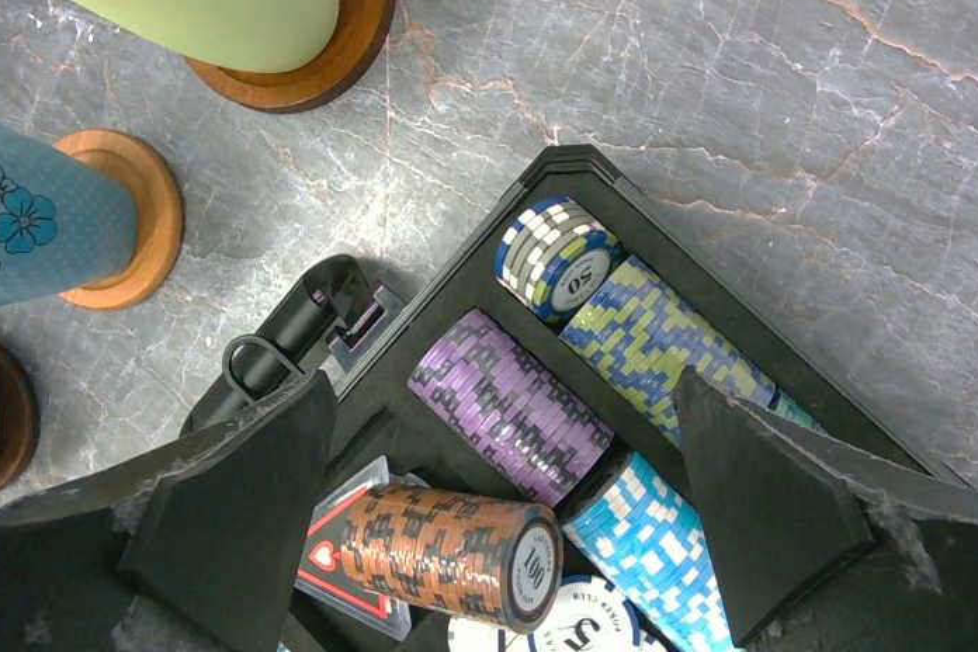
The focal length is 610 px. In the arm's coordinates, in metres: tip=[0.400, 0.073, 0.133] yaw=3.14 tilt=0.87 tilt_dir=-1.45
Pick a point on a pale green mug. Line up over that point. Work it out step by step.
Pale green mug: at (242, 23)
Going straight down, the gripper lands at: (532, 360)
Gap right in the image ≈ -0.103 m
Gap up in the image ≈ 0.121 m
Image right, in the arm's axes = (cos(yaw), sin(yaw)) = (cos(3.14), sin(3.14)) = (-1.000, 0.002)
Image up, in the arm's axes = (-sin(yaw), cos(yaw)) = (-0.002, -1.000)
Move = gap right × image right + gap up × image up = -0.103 × (-1.000, 0.002) + 0.121 × (-0.002, -1.000) = (0.103, -0.121) m
Goal = tip + move = (0.400, 0.073) + (0.103, -0.121) = (0.503, -0.048) m
Length of the move = √(0.103² + (-0.121)²) = 0.159 m
Already lined up (within 0.02 m)? 0.159 ≥ 0.02, so no
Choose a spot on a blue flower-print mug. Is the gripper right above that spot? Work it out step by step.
Blue flower-print mug: at (27, 217)
Going straight down, the gripper lands at: (532, 360)
Gap right in the image ≈ -0.189 m
Gap up in the image ≈ 0.053 m
Image right, in the arm's axes = (cos(yaw), sin(yaw)) = (cos(3.14), sin(3.14)) = (-1.000, 0.002)
Image up, in the arm's axes = (-sin(yaw), cos(yaw)) = (-0.002, -1.000)
Move = gap right × image right + gap up × image up = -0.189 × (-1.000, 0.002) + 0.053 × (-0.002, -1.000) = (0.189, -0.053) m
Goal = tip + move = (0.400, 0.073) + (0.189, -0.053) = (0.589, 0.020) m
Length of the move = √(0.189² + (-0.053)²) = 0.196 m
Lined up (within 0.02 m)? 0.196 ≥ 0.02, so no
